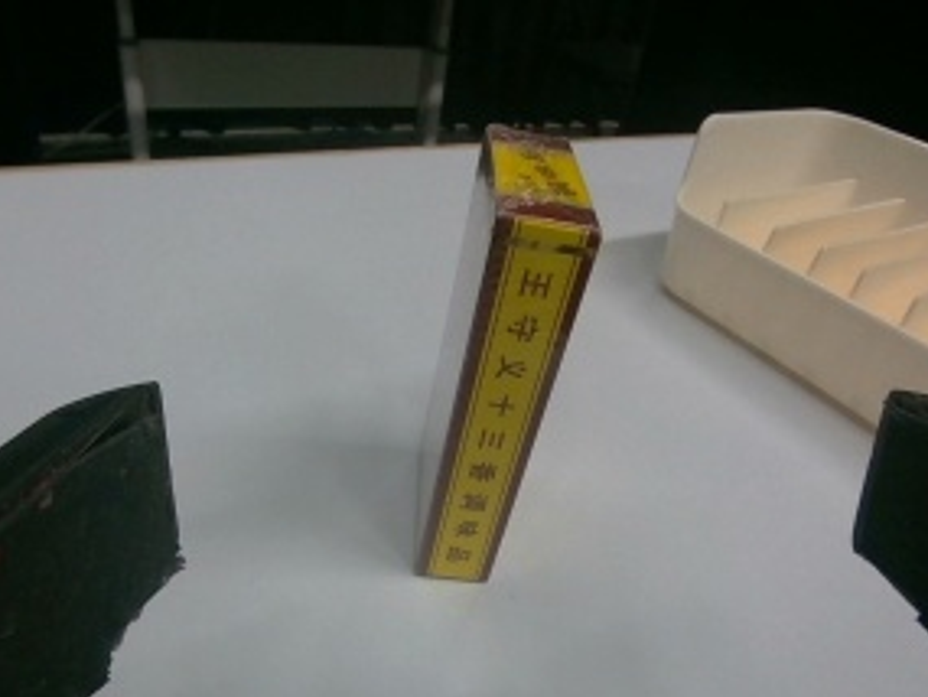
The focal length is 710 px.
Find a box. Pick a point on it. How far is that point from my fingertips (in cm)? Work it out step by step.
Where the fingertips would meet: at (509, 438), depth ≈ 11.4 cm
Box: at (506, 350), depth ≈ 16.9 cm
Forward = object depth - fingertip depth = 16.9 - 11.4 = 5.5 cm
Right of the fingertips ≈ 0.4 cm
Down from the fingertips ≈ -1.7 cm
Total distance = √(forward² + right² + down²) = √(5.5² + 0.4² + (-1.7)²) = 5.8 cm
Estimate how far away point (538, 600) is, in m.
0.220
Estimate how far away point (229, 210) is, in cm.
40.4
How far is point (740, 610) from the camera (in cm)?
22.9
